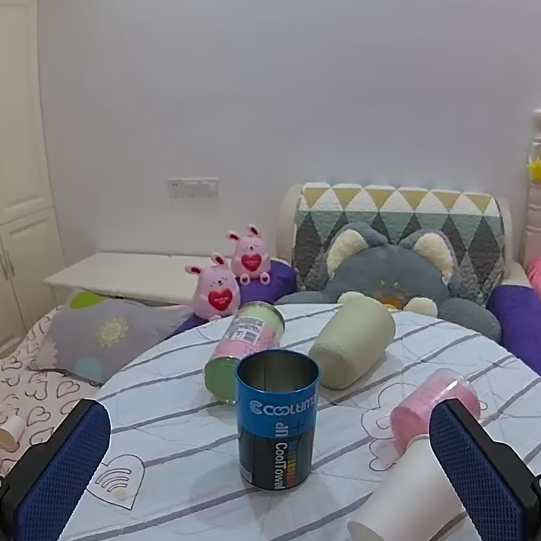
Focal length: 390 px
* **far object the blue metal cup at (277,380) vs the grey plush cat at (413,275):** grey plush cat
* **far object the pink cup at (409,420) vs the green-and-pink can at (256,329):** green-and-pink can
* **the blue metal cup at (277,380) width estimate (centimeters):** 5.7
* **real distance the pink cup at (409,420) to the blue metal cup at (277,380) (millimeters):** 119
